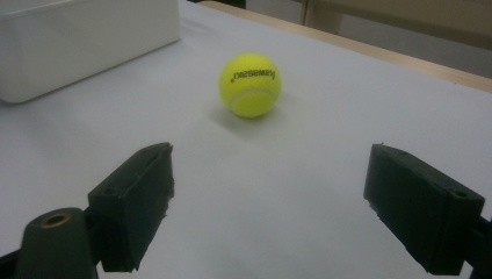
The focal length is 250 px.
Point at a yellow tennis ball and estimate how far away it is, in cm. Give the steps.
Position in the image: (250, 85)
Edges: (250, 52), (250, 117)
Size in pixels = 117 - 52 = 65 px
Physical size ~ 6.6 cm
Distance = focal length * physical size / size in pixels = 250 * 6.6 / 65 = 25.4 cm
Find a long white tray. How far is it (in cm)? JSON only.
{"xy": [81, 41], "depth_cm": 31.8}
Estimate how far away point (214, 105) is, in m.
0.308
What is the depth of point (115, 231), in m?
0.063
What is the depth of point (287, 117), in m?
0.293
